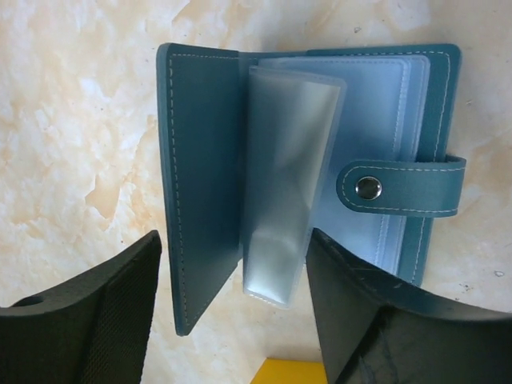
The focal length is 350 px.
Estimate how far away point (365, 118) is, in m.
0.138
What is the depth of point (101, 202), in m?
0.256
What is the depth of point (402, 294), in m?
0.079
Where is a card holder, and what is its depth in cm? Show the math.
Position in the image: (395, 164)
Edges: (164, 190), (461, 177)
Span in pixels = sqrt((461 - 164)^2 + (190 - 177)^2) = 297 px
Actual span ≈ 10.7 cm
Distance = focal length * actual span / span in pixels = 350 * 10.7 / 297 = 12.6 cm
